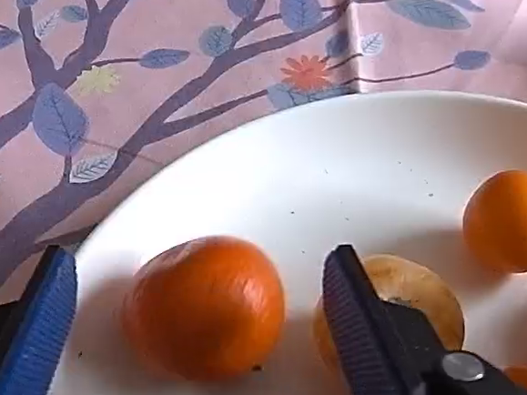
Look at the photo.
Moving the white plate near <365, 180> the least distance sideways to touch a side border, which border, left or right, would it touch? right
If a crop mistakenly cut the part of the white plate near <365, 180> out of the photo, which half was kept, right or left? left
